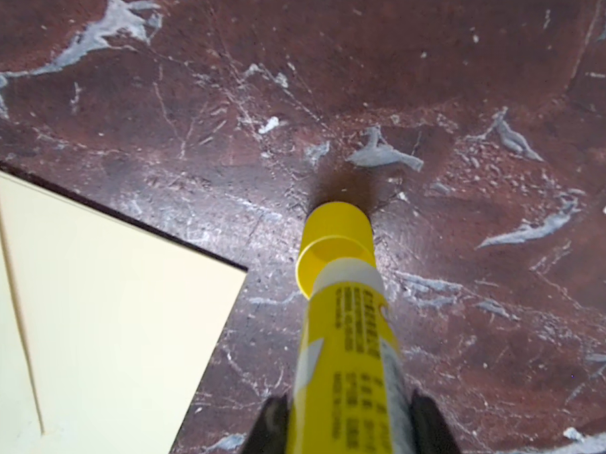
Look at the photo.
Give me the range from the camera to the small yellow cylindrical glue stick located at (343, 323). Answer in cm. Return JSON.
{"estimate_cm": 11.0}
Give me the range from the camera to the spot at pixel (474, 186). Answer in cm. Return JSON.
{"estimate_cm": 15.5}
Give me the range from the camera to the spot at pixel (602, 389). Answer in cm. Return JSON.
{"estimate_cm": 18.9}
Give me the range from the camera to the spot at pixel (379, 67). Answer in cm. Return JSON.
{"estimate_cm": 14.0}
Give me the range from the camera to the spot at pixel (360, 214). Answer in cm. Return JSON.
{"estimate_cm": 15.9}
